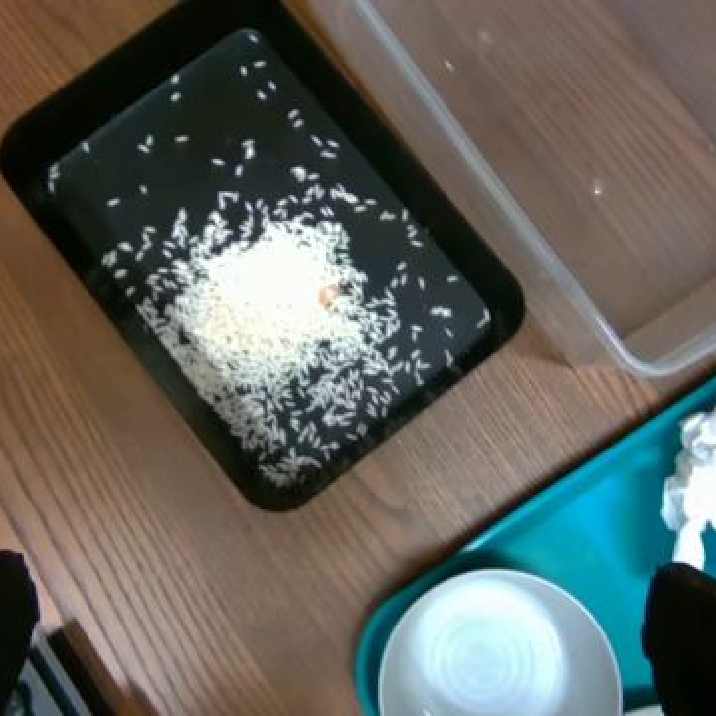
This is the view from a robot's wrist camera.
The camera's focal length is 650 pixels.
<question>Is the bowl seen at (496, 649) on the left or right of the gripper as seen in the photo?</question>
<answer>Right.</answer>
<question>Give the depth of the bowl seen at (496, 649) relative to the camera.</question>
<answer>~363 millimeters.</answer>
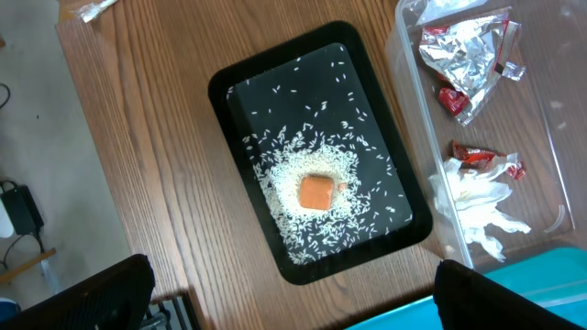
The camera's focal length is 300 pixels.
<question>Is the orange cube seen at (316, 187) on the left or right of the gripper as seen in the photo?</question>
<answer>Right.</answer>
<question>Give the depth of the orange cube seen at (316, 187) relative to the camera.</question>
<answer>~355 millimeters.</answer>
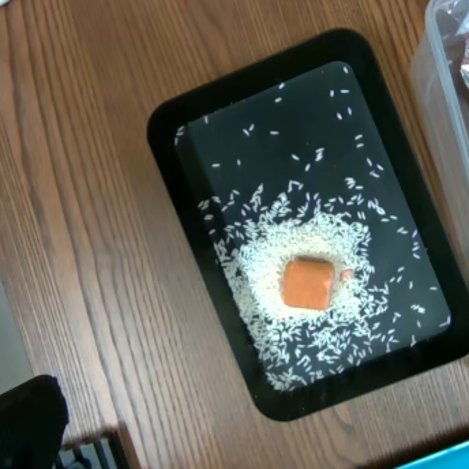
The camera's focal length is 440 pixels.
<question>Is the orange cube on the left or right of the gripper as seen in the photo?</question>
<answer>Right.</answer>
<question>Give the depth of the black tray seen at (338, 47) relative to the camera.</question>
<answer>~367 millimeters.</answer>
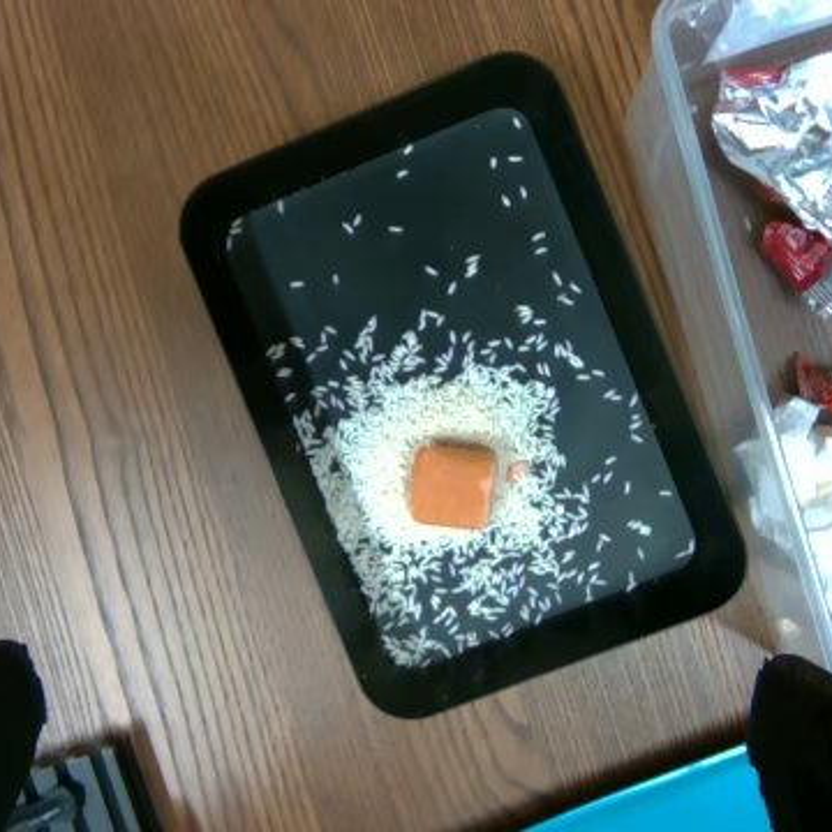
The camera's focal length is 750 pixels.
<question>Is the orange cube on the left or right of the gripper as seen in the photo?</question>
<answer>Right.</answer>
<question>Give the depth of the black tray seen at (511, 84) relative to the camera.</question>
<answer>~366 millimeters.</answer>
